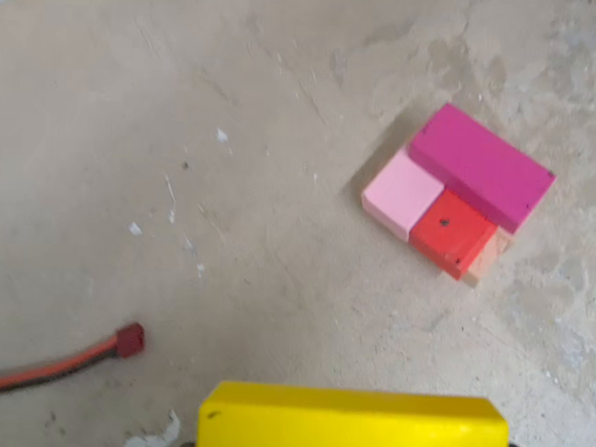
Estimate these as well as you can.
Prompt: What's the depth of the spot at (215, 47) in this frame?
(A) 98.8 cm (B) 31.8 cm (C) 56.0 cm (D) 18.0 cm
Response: B

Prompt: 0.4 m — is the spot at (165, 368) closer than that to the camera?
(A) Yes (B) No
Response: A

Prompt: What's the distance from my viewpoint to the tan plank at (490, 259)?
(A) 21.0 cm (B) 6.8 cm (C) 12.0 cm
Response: A

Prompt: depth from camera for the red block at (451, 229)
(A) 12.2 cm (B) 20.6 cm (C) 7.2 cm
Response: B

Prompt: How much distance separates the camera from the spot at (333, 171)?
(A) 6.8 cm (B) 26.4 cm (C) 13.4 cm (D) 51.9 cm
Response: B

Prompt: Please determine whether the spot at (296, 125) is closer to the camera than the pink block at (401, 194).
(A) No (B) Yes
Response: A

